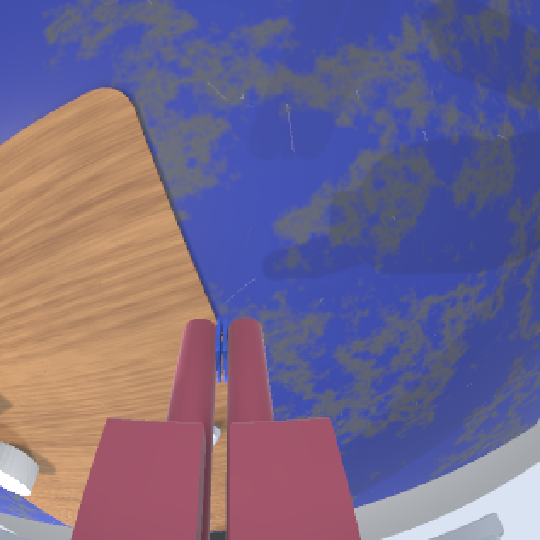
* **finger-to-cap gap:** 0.259 meters
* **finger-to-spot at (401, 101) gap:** 0.116 meters
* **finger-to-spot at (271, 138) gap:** 0.074 meters
